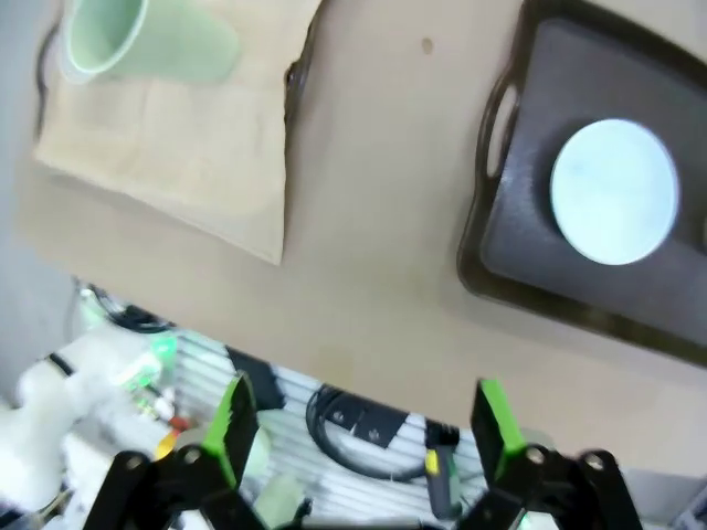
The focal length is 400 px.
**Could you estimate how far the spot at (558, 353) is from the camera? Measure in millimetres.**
Maybe 362 millimetres.

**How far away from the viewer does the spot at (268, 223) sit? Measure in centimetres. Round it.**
Roughly 37 centimetres.

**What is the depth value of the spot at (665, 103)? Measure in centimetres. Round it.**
Maybe 27 centimetres.

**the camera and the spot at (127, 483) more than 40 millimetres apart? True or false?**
true

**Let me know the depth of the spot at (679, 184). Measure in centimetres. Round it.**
I'd say 29 centimetres.

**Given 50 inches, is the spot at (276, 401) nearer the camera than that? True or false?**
true

